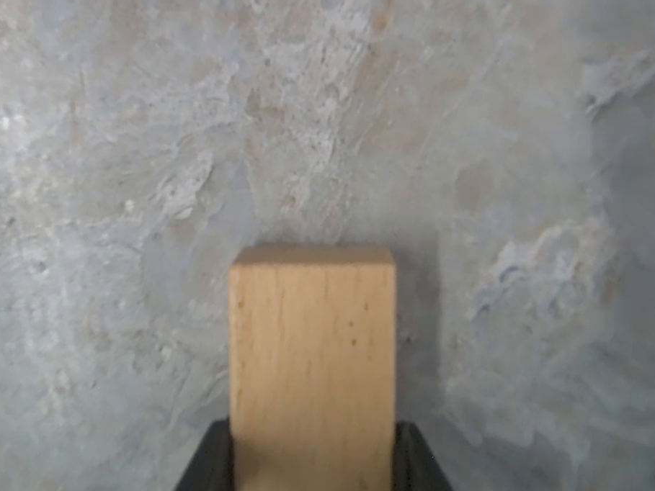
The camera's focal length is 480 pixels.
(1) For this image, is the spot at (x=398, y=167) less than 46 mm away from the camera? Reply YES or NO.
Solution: NO
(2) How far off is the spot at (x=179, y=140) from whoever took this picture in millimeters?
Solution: 99 mm from the camera.
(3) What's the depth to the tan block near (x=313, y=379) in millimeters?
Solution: Its depth is about 90 mm.
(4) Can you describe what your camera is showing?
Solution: A light wooden block sits between my dark gripper fingers, above a rough grey surface with brownish patches.
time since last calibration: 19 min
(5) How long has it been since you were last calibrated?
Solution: I was last calibrated 19 minutes ago.
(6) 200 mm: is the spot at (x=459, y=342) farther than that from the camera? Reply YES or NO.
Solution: NO
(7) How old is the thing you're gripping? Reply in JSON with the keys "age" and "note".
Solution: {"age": null, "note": "The photo can't show how old it is."}
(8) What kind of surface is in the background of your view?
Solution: A rough, mottled grey surface
